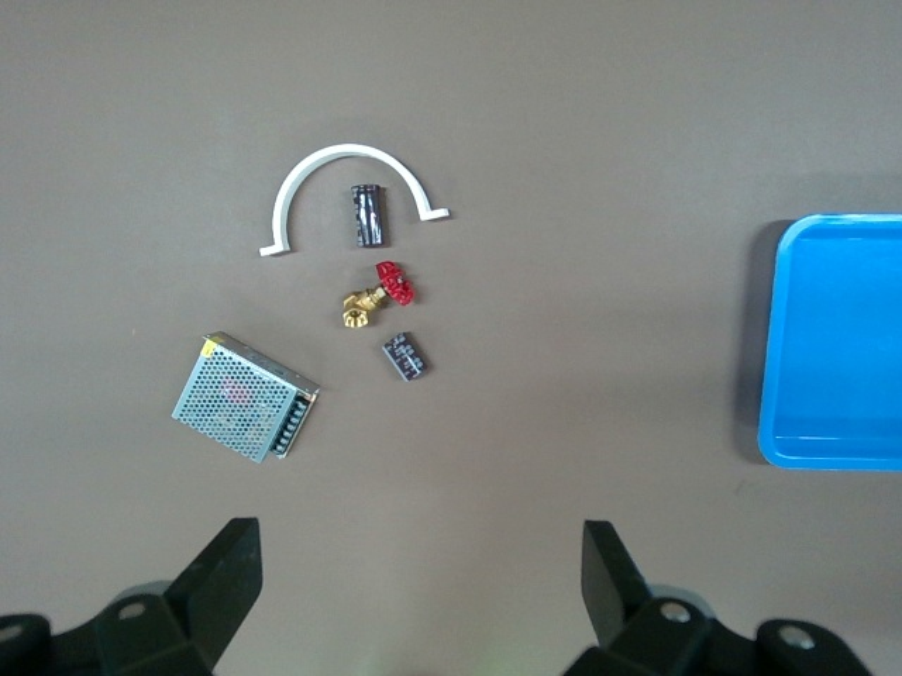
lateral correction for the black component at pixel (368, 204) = Left
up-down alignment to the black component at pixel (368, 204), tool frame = 16.9 cm up
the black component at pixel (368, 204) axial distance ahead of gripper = 40.7 cm
